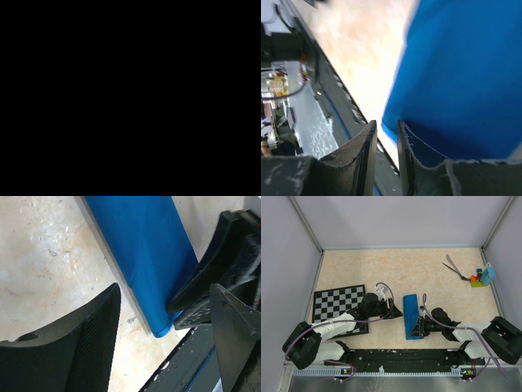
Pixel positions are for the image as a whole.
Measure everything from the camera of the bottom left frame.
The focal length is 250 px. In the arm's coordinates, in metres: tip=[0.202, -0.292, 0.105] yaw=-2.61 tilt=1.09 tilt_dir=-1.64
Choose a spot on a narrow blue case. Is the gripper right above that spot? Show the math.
Narrow blue case: at (131, 205)
Spot straight below the gripper: (85, 276)
Offset right in the image ≈ 0.027 m
Offset up in the image ≈ 0.060 m
Image right, in the arm's axes = (cos(yaw), sin(yaw)) = (cos(-2.61), sin(-2.61)) = (-0.862, -0.507)
Image up, in the arm's axes = (-sin(yaw), cos(yaw)) = (0.507, -0.862)
Move = offset right * image right + offset up * image up = 0.027 * (-0.862, -0.507) + 0.060 * (0.507, -0.862) = (0.007, -0.065) m
New position = tip + move = (0.202, -0.292) + (0.007, -0.065) = (0.209, -0.357) m
Distance to move = sqrt(0.007^2 + (-0.065)^2) = 0.065 m
Lined up (within 0.02 m)? 0.065 >= 0.02, so no
